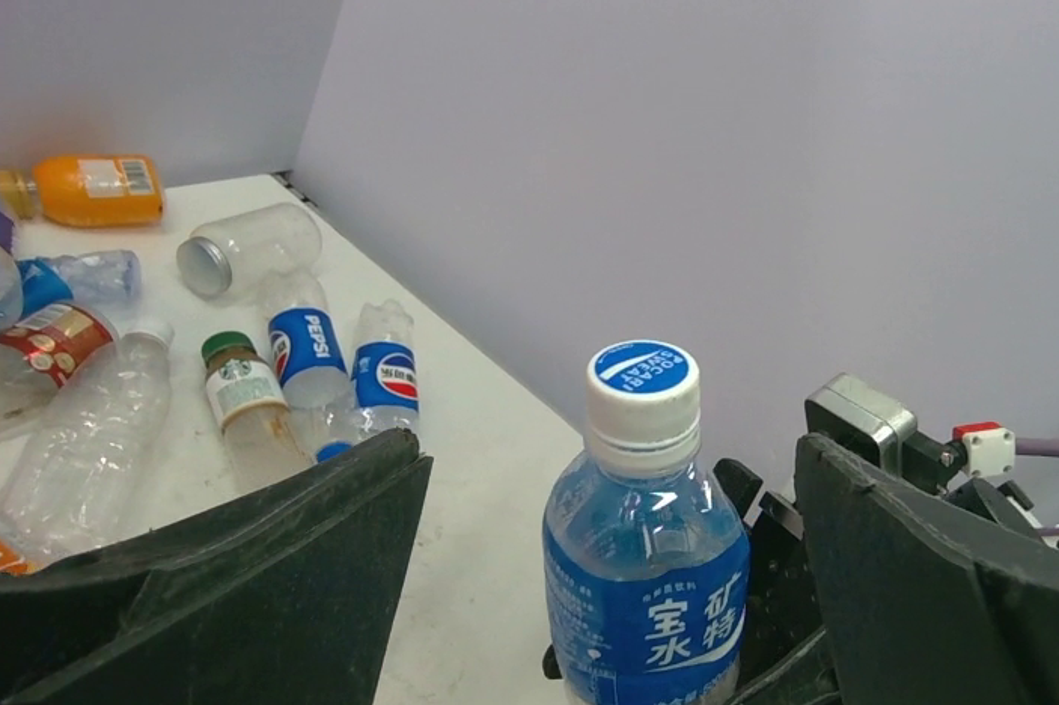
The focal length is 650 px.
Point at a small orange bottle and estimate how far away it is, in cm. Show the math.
Position in the image: (92, 192)
Endpoints: (78, 155), (78, 226)
Span in the image = 226 - 155 = 71 px
Actual span ~ 6.4 cm
Depth = focal length * actual span / span in the image = 650 * 6.4 / 71 = 58.6 cm
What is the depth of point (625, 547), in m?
0.178
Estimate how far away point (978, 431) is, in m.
0.256
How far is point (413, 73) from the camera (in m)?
0.749
